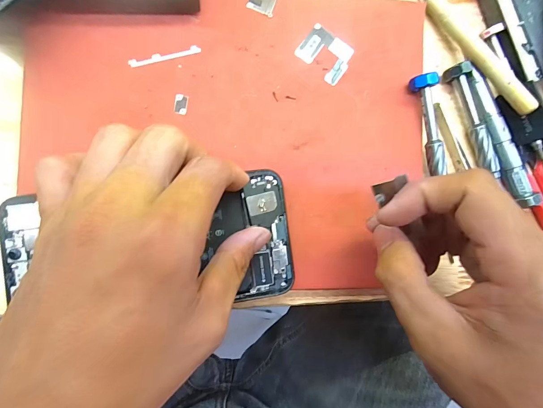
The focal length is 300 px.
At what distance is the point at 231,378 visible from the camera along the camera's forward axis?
39.5cm

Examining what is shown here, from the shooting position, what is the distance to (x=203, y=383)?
1.282 feet

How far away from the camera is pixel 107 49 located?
0.590ft

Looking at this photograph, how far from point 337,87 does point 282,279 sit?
0.130m

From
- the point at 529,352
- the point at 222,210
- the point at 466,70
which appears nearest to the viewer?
the point at 529,352

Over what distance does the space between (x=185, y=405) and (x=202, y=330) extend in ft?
0.974

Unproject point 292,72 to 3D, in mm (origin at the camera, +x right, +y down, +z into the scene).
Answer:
(13, -85, 198)

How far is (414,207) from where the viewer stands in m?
0.143

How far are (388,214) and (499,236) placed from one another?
45mm

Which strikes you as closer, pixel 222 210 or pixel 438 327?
pixel 438 327

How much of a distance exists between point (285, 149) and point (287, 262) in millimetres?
71

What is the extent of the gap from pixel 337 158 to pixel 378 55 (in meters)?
0.075

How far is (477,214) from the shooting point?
0.123 m

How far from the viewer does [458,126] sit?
0.221 metres

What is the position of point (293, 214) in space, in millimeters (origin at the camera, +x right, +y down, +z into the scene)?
(14, 7, 195)

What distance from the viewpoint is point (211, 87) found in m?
0.189

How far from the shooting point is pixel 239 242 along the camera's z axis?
0.157 meters

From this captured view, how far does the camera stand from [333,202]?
19.9 cm

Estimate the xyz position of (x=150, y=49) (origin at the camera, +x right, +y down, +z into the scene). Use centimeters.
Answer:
(-7.3, -9.3, 18.4)

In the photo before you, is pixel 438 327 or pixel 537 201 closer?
pixel 438 327

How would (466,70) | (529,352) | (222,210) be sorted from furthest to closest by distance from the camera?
(466,70) > (222,210) > (529,352)

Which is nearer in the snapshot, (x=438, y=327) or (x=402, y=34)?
(x=438, y=327)

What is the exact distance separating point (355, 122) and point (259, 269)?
11.5cm
